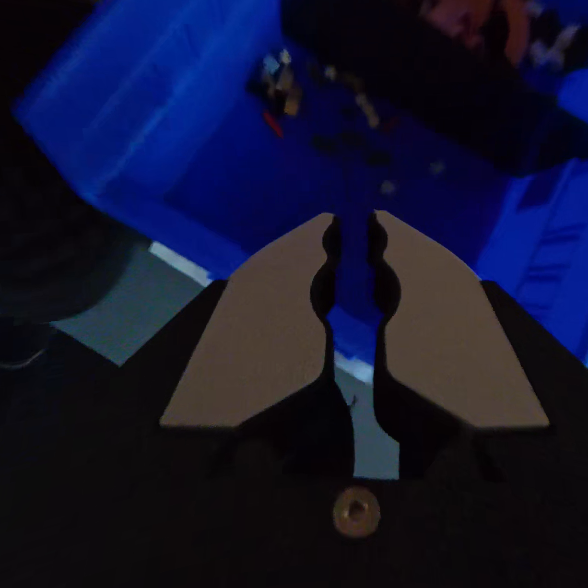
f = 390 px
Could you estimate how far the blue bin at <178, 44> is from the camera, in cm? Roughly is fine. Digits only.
16
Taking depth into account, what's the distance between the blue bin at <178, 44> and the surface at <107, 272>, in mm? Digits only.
125
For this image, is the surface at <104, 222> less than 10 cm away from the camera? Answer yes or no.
no
